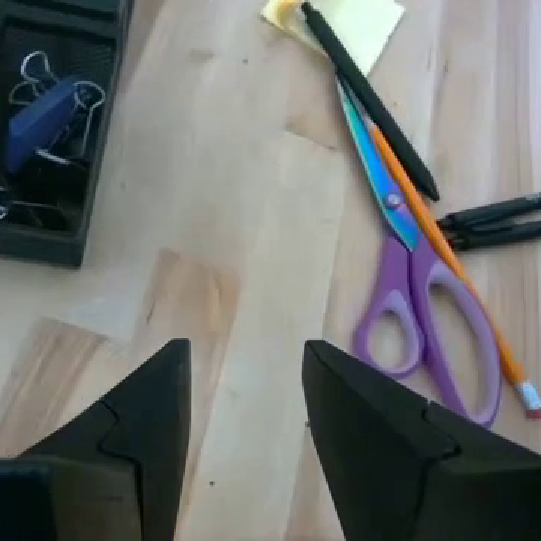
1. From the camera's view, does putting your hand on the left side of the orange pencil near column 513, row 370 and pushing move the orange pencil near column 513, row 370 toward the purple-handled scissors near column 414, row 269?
No.
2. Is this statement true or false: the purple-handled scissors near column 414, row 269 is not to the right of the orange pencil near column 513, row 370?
True.
